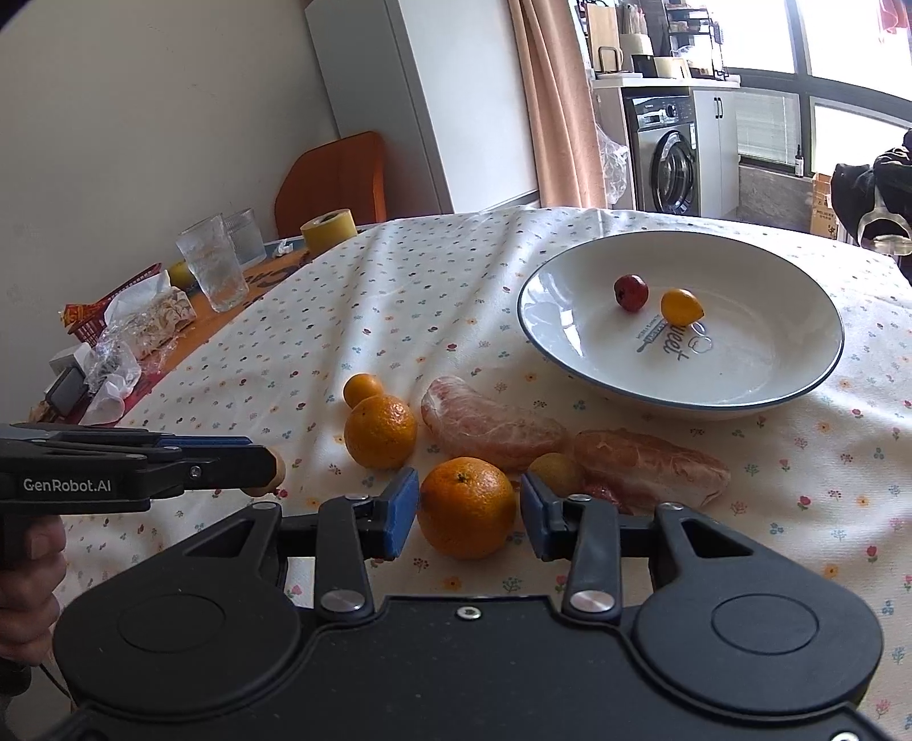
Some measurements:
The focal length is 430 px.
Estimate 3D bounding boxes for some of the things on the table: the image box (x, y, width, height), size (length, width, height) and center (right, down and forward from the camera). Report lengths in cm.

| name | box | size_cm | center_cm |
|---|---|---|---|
| peeled pomelo segment | [573, 428, 157, 86] | [6.9, 3.5, 2.1] | [8.3, 4.6, 16.9] |

